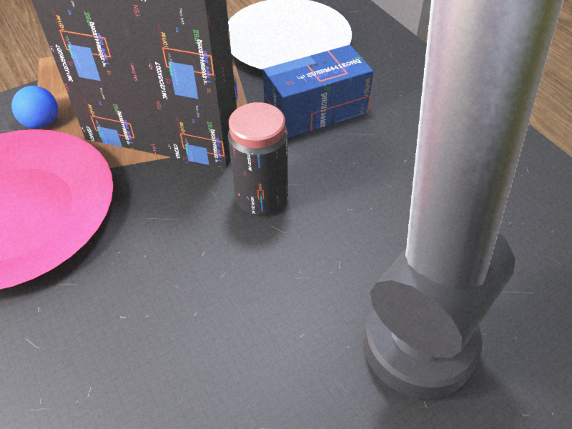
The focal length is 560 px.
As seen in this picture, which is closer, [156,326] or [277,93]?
[156,326]

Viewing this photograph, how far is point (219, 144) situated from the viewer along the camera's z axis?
688mm

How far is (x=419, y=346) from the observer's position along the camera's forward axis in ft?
1.54

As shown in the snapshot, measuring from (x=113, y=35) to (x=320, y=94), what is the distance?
0.26 metres

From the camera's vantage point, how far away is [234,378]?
544 mm

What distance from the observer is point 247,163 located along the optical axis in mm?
599

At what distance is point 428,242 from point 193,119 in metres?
0.37

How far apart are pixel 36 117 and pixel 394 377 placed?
1.809 feet

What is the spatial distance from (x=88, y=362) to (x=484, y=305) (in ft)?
1.23

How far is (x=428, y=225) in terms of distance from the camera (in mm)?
388

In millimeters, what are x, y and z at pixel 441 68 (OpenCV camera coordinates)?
(84, -79, 303)

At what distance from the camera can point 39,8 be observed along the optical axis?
605mm

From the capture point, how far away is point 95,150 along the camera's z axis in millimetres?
711

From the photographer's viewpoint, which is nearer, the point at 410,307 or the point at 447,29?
the point at 447,29

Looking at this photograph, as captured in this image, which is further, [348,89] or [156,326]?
[348,89]

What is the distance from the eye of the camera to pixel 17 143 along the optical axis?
2.391ft

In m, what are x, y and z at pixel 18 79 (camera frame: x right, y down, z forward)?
(-0.959, -0.485, 2.020)

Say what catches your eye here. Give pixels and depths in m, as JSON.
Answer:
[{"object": "ball", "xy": [34, 107], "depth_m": 0.729}, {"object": "plate", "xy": [285, 31], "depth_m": 0.905}, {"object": "jar", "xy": [259, 157], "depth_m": 0.590}, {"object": "box", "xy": [319, 89], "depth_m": 0.713}]
